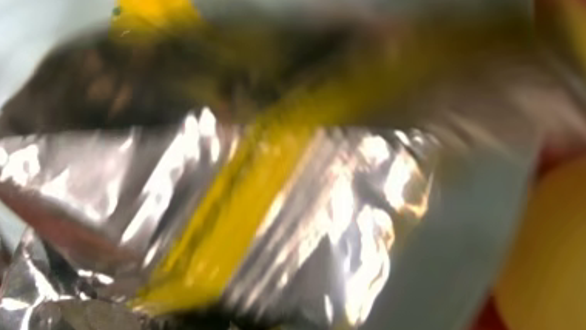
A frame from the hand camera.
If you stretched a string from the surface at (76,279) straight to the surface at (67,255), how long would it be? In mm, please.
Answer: 5 millimetres.
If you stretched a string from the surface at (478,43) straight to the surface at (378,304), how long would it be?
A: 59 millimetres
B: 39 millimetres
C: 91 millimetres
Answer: A: 59 millimetres
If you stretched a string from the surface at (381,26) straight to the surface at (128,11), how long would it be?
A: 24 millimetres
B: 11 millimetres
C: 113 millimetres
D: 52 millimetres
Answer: D: 52 millimetres
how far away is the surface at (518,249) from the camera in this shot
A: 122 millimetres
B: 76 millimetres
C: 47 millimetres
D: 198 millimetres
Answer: A: 122 millimetres
